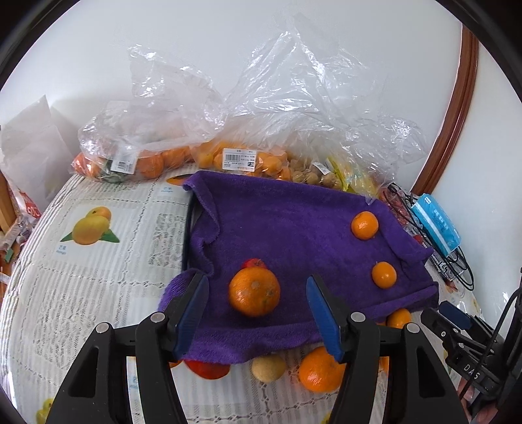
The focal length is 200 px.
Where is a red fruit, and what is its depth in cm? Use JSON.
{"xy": [211, 371], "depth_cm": 12.2}
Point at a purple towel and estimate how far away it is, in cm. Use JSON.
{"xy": [292, 225], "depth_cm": 26.5}
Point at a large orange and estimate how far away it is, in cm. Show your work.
Position in the image: (254, 290)
Edge pixels: (228, 292), (280, 292)
Apparent span = 280 - 228 = 52 px
Real span ≈ 4.0 cm
Distance from the camera = focal length × real span / apparent span = 200 × 4.0 / 52 = 15.4 cm
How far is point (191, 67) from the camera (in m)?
0.157
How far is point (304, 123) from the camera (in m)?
0.267
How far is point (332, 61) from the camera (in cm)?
22.5
